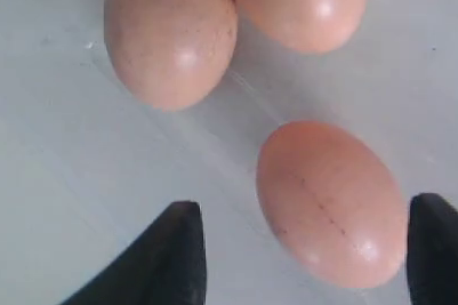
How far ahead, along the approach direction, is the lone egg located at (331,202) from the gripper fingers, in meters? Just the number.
0.042

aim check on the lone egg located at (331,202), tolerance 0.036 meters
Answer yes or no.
yes

